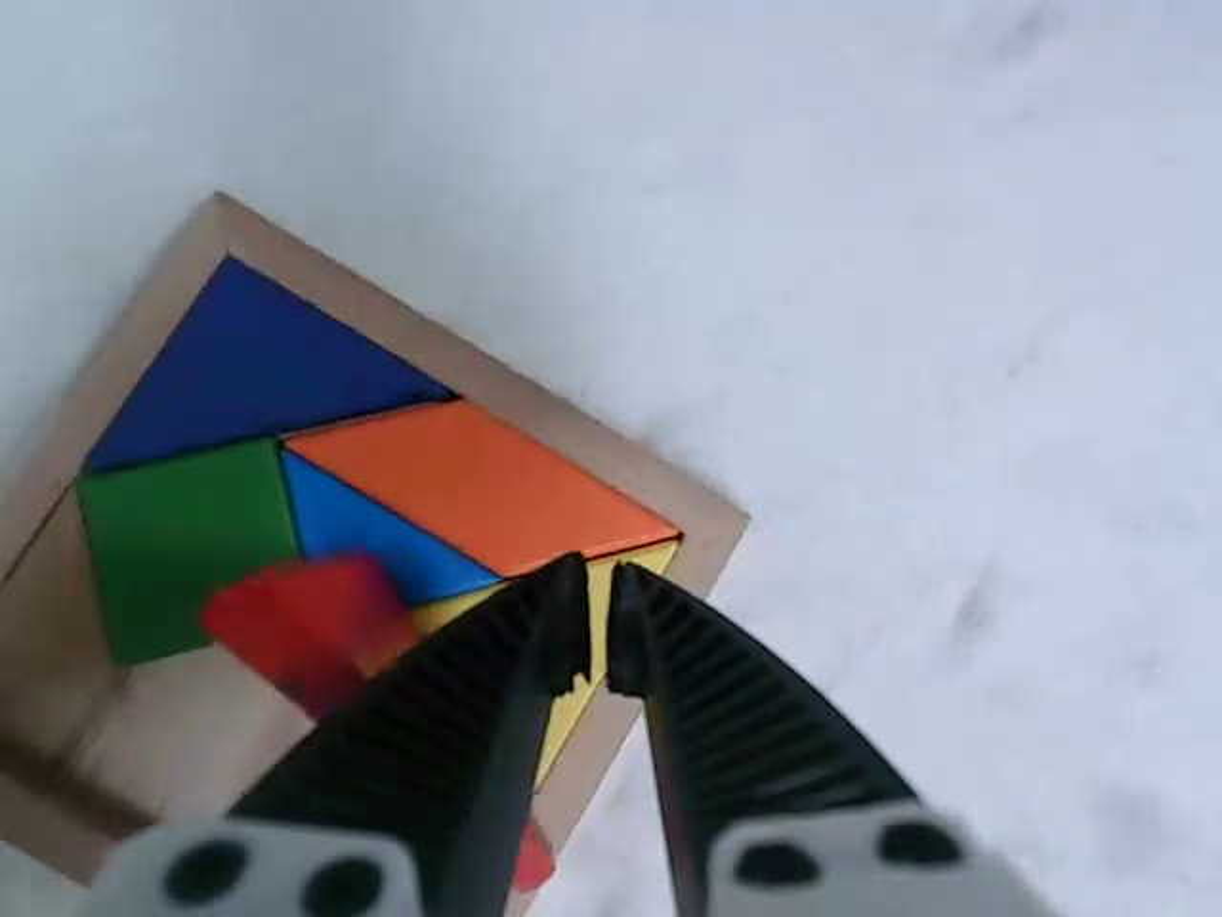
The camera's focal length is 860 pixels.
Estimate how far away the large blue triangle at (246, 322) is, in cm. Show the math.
Actual size ≈ 3.8 cm
Edge pixels: (233, 258), (270, 434)
Size in the image = √((270 − 233)² + (434 − 258)²) = 180 px
Distance = focal length × actual size ÷ size in the image = 860 × 3.8 ÷ 180 = 18.2 cm
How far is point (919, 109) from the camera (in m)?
0.208
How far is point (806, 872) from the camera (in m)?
0.073
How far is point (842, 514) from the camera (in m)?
0.196
